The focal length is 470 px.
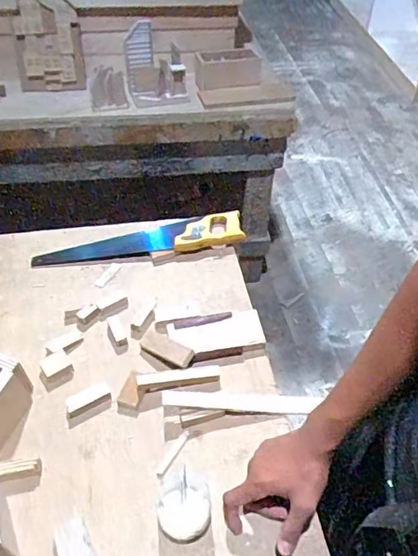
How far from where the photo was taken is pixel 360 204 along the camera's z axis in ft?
7.31

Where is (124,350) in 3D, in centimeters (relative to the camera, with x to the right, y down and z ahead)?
(-13.4, 11.4, 74.1)

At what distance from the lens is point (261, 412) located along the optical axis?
2.212 ft

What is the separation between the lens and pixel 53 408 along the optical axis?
0.67 metres

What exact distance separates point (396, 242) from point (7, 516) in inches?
73.36

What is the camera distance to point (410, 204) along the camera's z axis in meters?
2.17

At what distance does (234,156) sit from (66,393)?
0.96m

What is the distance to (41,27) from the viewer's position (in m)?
1.24

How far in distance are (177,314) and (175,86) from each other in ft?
2.77

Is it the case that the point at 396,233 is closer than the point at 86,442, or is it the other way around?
the point at 86,442

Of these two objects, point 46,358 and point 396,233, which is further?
point 396,233

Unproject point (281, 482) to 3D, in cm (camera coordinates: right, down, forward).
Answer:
(8.2, 23.3, 53.2)

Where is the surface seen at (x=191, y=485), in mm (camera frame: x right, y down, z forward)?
(-23, 265, 599)

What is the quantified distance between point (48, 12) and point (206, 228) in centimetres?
79.2

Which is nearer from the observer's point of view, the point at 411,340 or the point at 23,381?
the point at 411,340

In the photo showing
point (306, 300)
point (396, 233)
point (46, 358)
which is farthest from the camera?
point (396, 233)

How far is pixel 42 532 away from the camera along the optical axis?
550mm

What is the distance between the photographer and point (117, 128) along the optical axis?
4.222 feet

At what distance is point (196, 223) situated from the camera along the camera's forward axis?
92.4cm

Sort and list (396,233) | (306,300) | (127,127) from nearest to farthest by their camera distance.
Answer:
(127,127)
(306,300)
(396,233)

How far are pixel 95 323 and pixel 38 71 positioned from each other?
876 mm

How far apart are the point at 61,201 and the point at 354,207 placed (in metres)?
1.36

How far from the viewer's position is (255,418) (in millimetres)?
670
